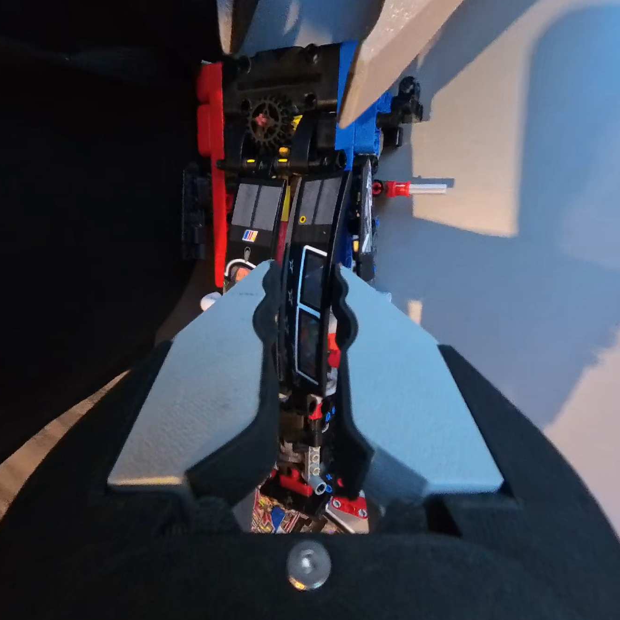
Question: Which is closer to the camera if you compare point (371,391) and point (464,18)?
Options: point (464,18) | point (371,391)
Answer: point (371,391)

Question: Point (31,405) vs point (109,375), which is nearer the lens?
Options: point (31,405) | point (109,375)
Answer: point (31,405)

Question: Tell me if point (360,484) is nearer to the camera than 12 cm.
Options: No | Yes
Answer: Yes

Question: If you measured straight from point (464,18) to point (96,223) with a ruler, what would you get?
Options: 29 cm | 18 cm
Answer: 18 cm

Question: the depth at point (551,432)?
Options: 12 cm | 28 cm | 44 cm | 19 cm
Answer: 19 cm

